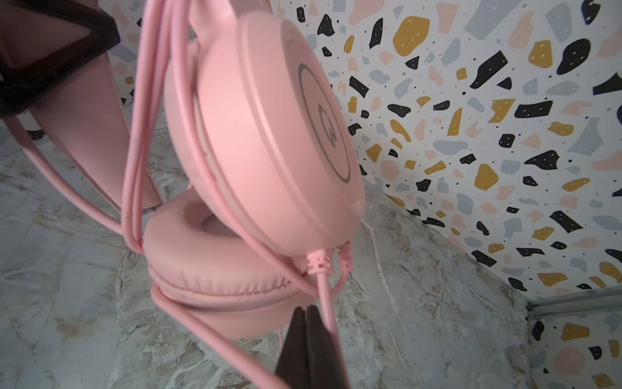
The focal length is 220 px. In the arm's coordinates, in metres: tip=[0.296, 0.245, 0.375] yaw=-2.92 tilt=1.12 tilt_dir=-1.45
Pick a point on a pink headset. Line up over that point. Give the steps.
Pink headset: pixel (264, 149)
Where the gripper would land: (260, 354)
Error right in the image ≈ -0.024 m
Error up in the image ≈ 0.033 m
Image right, in the arm's axes = (cos(yaw), sin(yaw)) = (cos(-2.92), sin(-2.92)) = (-0.976, -0.220)
Image up, in the arm's axes = (-sin(yaw), cos(yaw)) = (0.220, -0.976)
Move = error right × image right + error up × image up = -0.024 × (-0.976, -0.220) + 0.033 × (0.220, -0.976) = (0.031, -0.027) m
Goal = tip + move = (0.296, 0.245) + (0.031, -0.027) = (0.327, 0.218) m
Length of the move = √(0.031² + (-0.027)²) = 0.041 m
Lined up before moving (within 0.02 m)? 0.041 ≥ 0.02, so no
